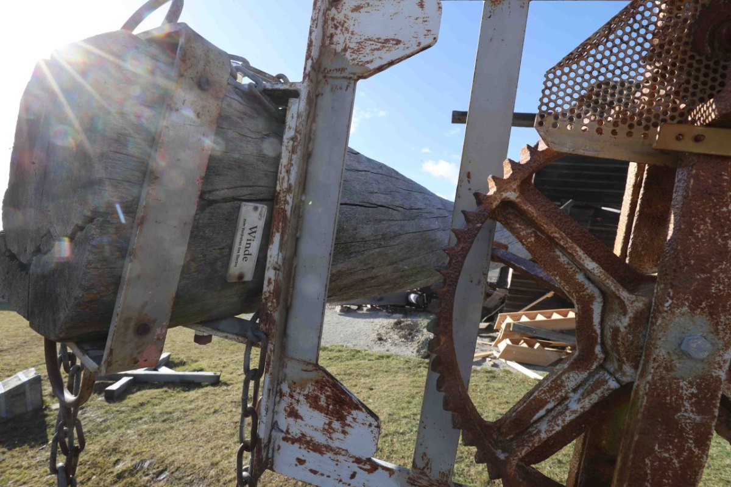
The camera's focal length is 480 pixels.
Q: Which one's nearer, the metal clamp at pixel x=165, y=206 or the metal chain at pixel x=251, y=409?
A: The metal clamp.
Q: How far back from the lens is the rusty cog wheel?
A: About 72.6 centimeters.
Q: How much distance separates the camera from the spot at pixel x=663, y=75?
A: About 67.6 centimeters.
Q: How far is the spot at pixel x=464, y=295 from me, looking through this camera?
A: About 80.4 centimeters.
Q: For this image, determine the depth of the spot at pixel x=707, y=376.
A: About 63.8 centimeters.
